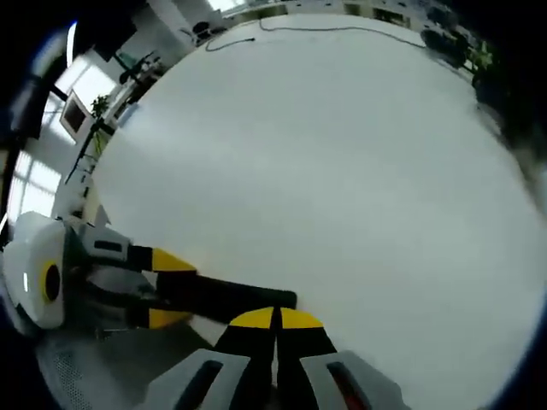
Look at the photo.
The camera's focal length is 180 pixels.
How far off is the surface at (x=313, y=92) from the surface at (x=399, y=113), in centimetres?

11.6 centimetres

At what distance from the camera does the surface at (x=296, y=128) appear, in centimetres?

18.1 centimetres

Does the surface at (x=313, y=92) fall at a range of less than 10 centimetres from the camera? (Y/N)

N

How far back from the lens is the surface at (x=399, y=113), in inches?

6.0 inches

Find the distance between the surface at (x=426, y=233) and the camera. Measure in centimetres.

11.6 centimetres

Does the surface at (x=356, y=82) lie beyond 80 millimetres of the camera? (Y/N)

Y

